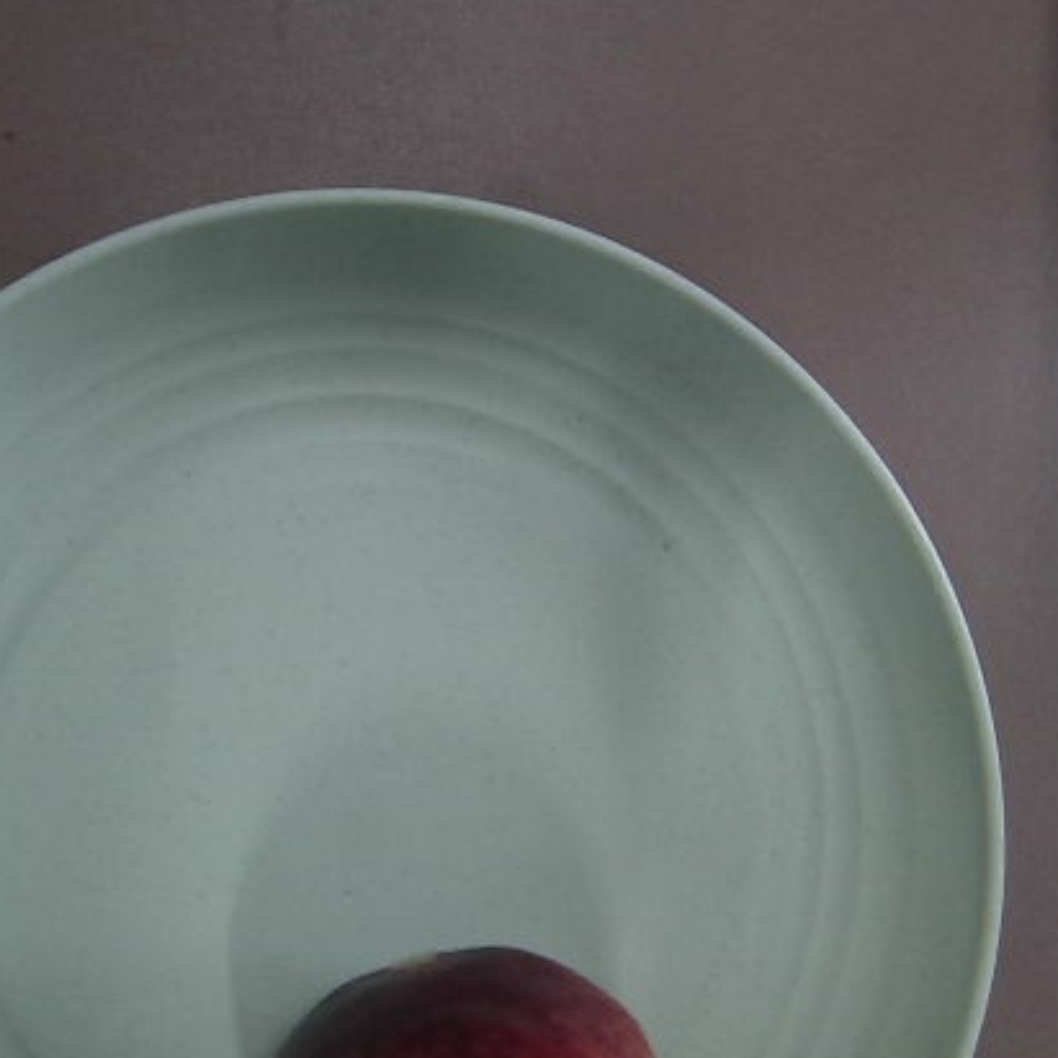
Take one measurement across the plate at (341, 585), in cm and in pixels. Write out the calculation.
Physical span ~ 14.4 cm
Edges: (338, 191), (338, 979)
Apparent span = 979 - 191 = 788 px
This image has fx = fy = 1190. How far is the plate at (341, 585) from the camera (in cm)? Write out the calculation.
Depth = focal length * physical span / apparent span = 1190 * 14.4 / 788 = 21.7 cm
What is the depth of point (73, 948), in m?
0.216
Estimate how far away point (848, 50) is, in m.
0.254
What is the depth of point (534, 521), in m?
0.230
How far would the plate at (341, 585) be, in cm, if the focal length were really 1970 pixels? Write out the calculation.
Depth = focal length * physical span / apparent span = 1970 * 14.4 / 788 = 36.0 cm
